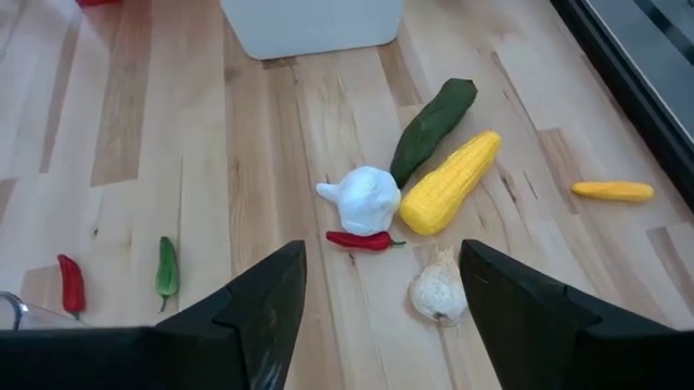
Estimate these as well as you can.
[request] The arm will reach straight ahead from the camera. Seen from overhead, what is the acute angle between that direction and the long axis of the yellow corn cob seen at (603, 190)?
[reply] Approximately 79 degrees
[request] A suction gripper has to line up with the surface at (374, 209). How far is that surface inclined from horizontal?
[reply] Approximately 55 degrees
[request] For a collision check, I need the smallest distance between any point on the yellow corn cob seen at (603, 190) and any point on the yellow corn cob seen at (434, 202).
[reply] Approximately 73 millimeters
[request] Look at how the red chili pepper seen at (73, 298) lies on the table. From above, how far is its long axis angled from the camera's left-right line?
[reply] Approximately 62 degrees
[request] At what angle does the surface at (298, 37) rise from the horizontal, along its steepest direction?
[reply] Approximately 86 degrees
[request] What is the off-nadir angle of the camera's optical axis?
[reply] Approximately 27 degrees
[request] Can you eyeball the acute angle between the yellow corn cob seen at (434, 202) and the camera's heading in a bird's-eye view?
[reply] Approximately 51 degrees
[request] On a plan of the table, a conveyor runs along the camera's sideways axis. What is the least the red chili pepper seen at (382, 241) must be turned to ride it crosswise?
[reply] Approximately 86 degrees
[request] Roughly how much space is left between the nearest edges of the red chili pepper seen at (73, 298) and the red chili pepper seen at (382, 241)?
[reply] Approximately 202 millimeters
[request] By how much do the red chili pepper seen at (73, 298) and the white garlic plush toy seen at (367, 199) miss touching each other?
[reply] Approximately 207 millimeters
